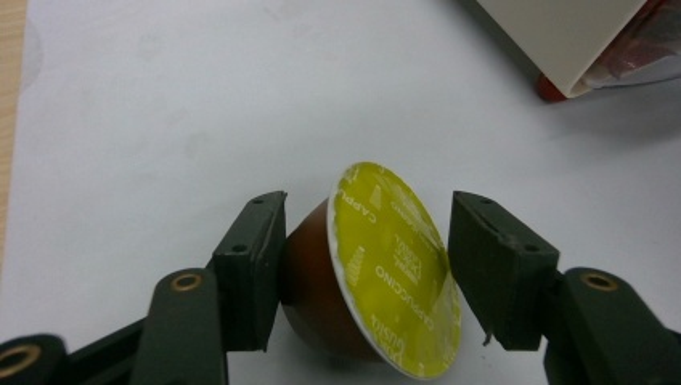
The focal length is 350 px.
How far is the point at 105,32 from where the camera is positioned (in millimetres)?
171

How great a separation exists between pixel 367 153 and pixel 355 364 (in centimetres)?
7.8

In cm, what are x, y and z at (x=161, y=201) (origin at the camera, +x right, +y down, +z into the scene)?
(-6.7, 0.3, 12.9)

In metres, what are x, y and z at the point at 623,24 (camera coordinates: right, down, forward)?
(0.089, -0.053, 0.108)

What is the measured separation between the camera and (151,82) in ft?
0.513

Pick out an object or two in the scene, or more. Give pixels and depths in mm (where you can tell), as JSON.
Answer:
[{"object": "coffee capsule", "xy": [394, 273]}, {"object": "box", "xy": [562, 40], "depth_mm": 129}]

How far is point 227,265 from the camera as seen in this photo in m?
0.068

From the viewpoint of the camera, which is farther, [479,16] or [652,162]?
[479,16]

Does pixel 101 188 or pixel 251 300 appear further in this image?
pixel 101 188

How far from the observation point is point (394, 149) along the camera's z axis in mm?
144

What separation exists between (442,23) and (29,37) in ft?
0.674

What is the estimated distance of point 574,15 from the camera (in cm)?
12.2

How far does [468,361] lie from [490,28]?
16.4 centimetres

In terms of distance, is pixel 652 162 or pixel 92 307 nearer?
pixel 92 307

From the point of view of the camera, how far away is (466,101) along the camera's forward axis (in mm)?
157

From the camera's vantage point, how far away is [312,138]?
0.145 metres

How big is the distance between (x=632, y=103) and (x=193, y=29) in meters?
0.214

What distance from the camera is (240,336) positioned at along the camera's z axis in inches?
2.82
